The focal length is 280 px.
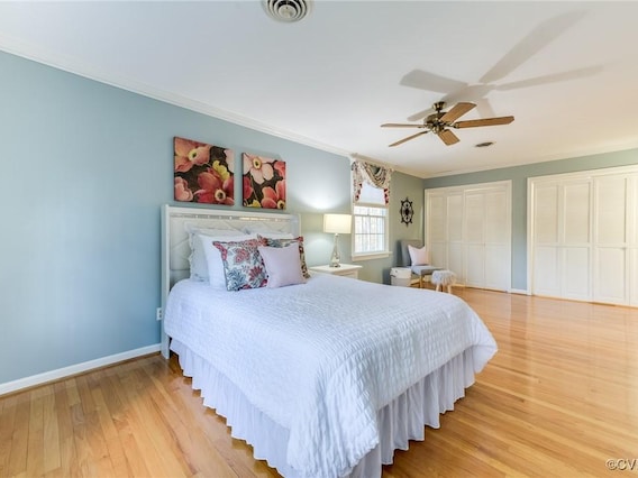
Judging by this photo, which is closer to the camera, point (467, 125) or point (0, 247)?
point (0, 247)

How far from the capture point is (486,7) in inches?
63.1

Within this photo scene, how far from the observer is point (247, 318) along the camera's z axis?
155 centimetres

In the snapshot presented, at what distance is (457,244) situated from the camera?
5914mm

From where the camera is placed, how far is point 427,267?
519cm

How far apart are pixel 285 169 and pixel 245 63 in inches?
59.7

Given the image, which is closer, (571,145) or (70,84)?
(70,84)

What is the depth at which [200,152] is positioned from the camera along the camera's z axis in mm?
2794

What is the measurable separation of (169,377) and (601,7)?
372 cm

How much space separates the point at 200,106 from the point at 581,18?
2938mm

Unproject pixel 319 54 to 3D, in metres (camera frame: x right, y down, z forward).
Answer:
(0.00, -1.32, 2.03)

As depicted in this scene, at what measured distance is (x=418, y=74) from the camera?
7.54ft

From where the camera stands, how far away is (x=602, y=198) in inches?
172

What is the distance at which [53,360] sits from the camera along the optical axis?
208cm

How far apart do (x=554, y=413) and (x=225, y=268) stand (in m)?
2.40

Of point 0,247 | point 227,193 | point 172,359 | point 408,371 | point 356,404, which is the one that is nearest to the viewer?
point 356,404

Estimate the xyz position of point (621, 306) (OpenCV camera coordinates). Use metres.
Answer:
(4.50, 1.01, 4.25)

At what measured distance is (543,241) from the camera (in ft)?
16.1

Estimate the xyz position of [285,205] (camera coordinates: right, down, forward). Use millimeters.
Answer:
(-427, -420, 3584)

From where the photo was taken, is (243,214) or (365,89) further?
(243,214)

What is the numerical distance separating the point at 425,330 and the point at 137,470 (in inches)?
62.3

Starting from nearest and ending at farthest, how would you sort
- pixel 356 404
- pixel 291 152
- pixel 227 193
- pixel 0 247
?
1. pixel 356 404
2. pixel 0 247
3. pixel 227 193
4. pixel 291 152

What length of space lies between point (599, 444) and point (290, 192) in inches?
131
